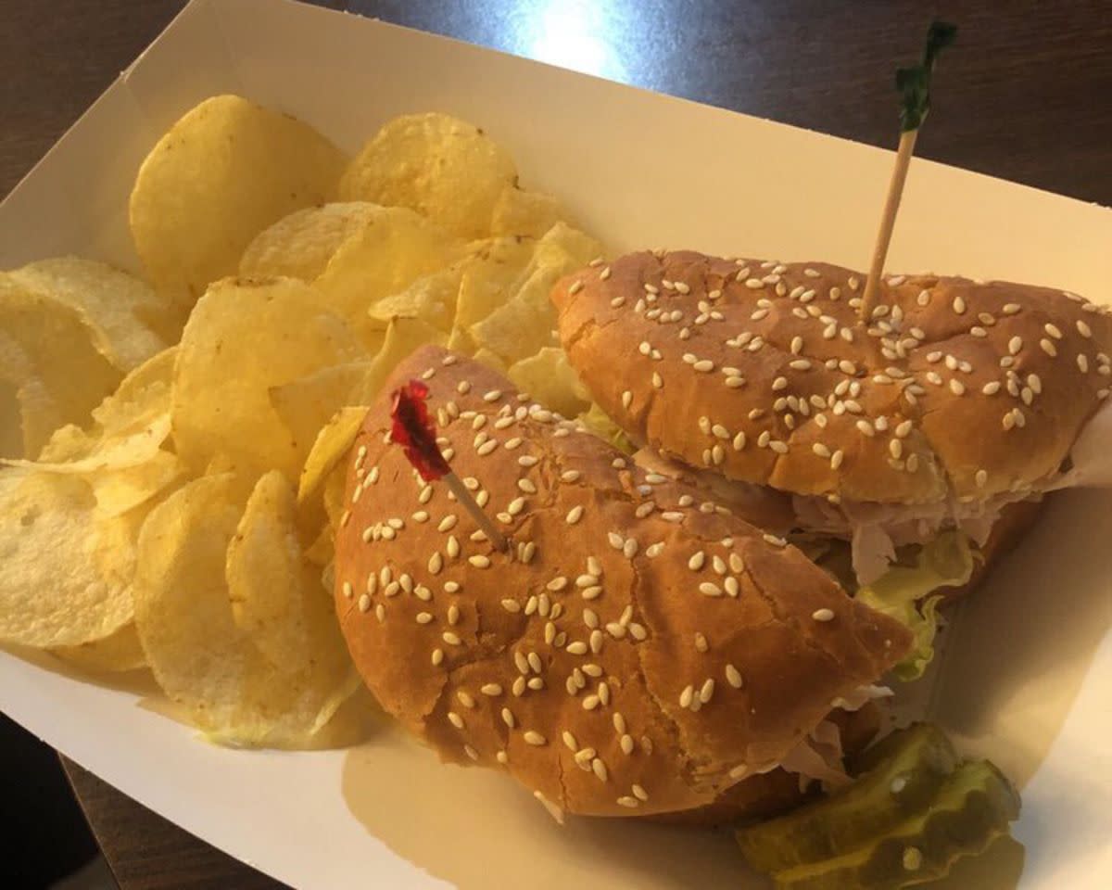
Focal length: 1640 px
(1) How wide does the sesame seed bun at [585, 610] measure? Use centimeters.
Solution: 6.8 centimeters, roughly.
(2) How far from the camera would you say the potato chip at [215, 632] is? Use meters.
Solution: Depth: 0.390 meters.
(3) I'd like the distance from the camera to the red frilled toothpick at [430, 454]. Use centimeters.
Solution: 30.8 centimeters, roughly.
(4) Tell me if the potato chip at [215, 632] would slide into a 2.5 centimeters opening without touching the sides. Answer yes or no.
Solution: no
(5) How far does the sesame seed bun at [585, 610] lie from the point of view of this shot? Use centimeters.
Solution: Roughly 33.7 centimeters.
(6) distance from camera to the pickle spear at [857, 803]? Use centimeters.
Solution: The camera is 33.5 centimeters from the pickle spear at [857, 803].
